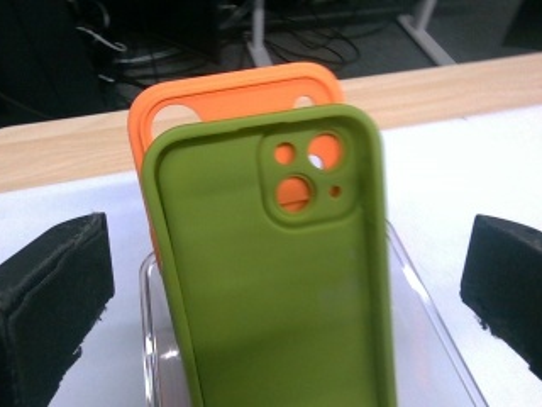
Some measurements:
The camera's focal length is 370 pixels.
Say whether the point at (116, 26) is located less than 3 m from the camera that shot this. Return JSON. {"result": true}
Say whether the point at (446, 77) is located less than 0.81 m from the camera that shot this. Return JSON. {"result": true}
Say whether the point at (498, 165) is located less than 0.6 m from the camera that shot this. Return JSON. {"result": true}
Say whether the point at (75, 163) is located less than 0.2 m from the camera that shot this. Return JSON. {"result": false}
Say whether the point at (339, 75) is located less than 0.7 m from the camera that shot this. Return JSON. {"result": false}
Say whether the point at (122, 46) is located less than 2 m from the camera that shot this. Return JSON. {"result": true}
